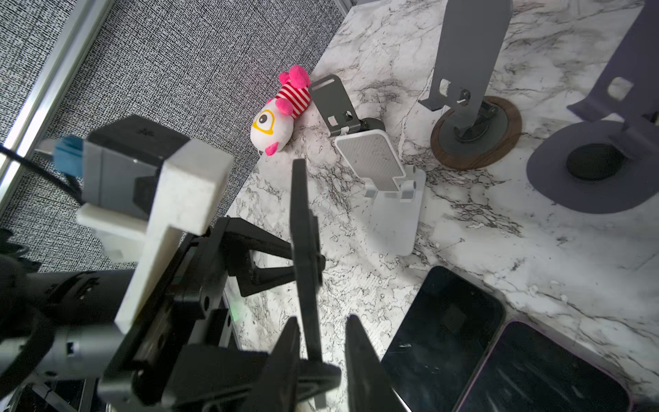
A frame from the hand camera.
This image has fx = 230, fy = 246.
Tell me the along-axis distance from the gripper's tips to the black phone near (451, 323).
Close to 0.086 m.

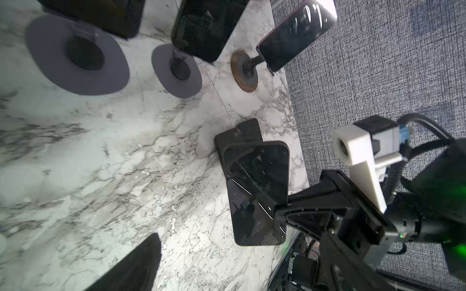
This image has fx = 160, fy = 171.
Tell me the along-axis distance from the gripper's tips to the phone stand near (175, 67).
Close to 0.231 m.

